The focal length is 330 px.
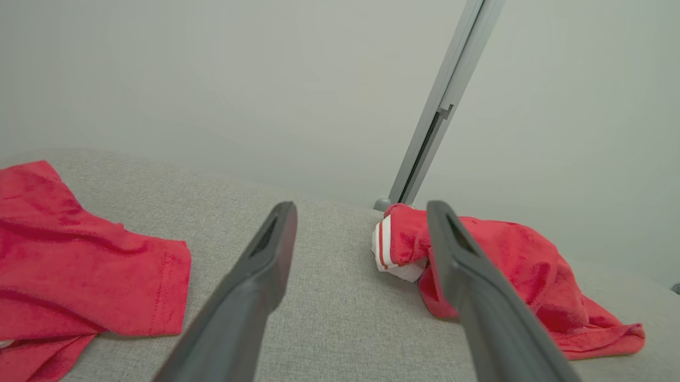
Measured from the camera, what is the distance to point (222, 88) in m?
0.679

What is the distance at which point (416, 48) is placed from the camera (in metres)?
0.650

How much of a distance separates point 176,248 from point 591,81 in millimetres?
852

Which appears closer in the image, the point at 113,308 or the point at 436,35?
the point at 113,308

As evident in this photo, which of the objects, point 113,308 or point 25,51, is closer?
point 113,308

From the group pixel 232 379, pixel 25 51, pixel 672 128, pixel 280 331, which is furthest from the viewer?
pixel 672 128

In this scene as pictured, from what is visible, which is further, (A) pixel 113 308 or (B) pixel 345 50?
(B) pixel 345 50

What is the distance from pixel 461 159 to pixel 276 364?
0.662 m

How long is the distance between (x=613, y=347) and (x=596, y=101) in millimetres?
626

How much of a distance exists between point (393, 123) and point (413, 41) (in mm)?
172

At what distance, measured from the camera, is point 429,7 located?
61.6 cm

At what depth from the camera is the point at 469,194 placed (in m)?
0.801

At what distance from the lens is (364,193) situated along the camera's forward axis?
0.798 meters

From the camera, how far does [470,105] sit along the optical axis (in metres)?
0.701

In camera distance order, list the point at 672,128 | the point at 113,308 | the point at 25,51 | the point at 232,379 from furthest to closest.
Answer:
1. the point at 672,128
2. the point at 25,51
3. the point at 113,308
4. the point at 232,379

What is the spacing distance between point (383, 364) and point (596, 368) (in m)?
0.220

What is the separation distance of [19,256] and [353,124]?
593mm

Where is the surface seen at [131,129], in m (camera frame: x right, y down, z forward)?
(-0.432, -0.128, 0.714)

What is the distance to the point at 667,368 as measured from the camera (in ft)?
1.043

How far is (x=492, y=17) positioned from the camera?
622 millimetres

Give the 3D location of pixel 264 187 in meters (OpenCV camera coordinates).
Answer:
(-0.097, -0.005, 0.440)

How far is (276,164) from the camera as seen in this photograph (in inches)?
29.82

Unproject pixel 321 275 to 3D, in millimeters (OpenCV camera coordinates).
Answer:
(-16, 76, 299)
